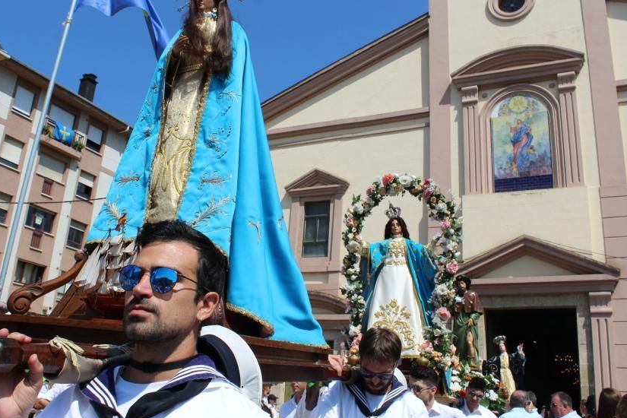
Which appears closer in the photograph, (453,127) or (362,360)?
(362,360)

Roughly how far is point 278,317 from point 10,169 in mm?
22174

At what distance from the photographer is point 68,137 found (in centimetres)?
2448

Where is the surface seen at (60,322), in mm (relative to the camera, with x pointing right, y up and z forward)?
(-1141, -512, 2727)

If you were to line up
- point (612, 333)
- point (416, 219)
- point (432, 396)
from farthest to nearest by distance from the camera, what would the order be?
point (416, 219)
point (612, 333)
point (432, 396)

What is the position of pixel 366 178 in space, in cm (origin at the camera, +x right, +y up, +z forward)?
(132, 75, 1534)

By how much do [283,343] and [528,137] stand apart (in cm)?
1226

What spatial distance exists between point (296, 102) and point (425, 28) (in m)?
3.93

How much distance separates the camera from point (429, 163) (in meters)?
14.8

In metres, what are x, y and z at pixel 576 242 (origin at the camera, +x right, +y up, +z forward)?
(5.37, -0.69, 12.74)

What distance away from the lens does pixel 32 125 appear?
931 inches

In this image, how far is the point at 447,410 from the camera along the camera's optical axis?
5521mm

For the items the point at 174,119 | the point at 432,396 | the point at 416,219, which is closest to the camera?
the point at 174,119

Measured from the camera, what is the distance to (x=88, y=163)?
26.0 metres

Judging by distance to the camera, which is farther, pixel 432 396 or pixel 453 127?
pixel 453 127

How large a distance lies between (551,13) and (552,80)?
5.89ft

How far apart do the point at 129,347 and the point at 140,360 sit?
0.22m

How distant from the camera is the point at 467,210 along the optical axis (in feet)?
45.5

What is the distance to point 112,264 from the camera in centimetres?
330

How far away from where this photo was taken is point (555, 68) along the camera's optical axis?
46.1 feet

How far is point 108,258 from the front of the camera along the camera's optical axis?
338 cm

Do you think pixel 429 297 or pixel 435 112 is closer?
pixel 429 297

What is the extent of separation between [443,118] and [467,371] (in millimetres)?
8575
